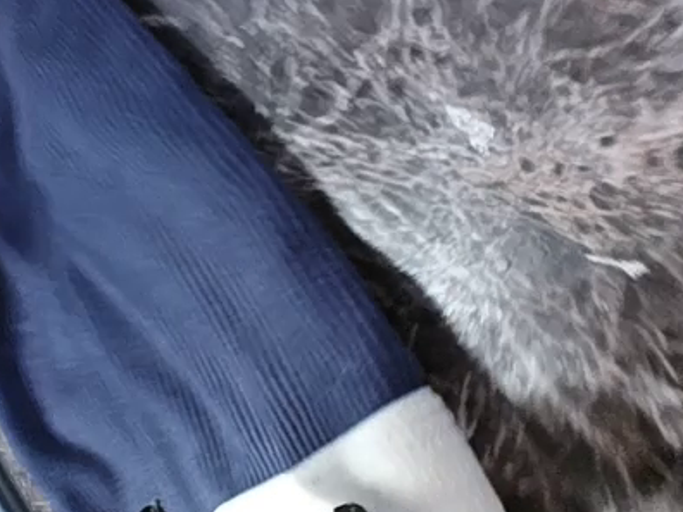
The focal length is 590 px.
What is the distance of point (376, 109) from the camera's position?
96 millimetres

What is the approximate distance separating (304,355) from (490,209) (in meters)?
0.041

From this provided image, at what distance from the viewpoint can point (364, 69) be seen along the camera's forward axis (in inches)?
3.76

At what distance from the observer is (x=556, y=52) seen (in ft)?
0.252

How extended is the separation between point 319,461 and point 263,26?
8.1cm

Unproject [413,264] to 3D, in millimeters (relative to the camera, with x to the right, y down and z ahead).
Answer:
(12, 1, 98)

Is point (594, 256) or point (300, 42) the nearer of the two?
point (594, 256)

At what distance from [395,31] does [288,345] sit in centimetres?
5.7

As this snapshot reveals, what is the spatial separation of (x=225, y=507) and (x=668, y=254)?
0.321 ft

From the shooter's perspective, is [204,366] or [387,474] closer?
[387,474]

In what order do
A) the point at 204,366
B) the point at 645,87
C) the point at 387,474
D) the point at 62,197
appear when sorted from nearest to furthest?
the point at 645,87 < the point at 387,474 < the point at 204,366 < the point at 62,197

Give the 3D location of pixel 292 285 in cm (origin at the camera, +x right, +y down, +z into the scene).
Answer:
(-0.9, 0.5, 10.4)

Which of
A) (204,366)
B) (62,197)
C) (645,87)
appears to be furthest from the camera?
(62,197)

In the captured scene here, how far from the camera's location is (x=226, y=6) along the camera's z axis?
10.9cm

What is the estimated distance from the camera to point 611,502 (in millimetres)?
83

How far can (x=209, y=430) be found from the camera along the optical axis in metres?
0.122

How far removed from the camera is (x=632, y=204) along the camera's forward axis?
7.5cm

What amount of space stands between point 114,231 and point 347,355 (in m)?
0.066

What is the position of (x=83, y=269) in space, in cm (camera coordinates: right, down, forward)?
(-6.7, 0.4, 14.4)

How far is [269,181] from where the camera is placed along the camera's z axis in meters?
0.107

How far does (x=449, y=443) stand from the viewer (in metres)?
0.094

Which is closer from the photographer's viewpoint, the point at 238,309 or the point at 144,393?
the point at 238,309
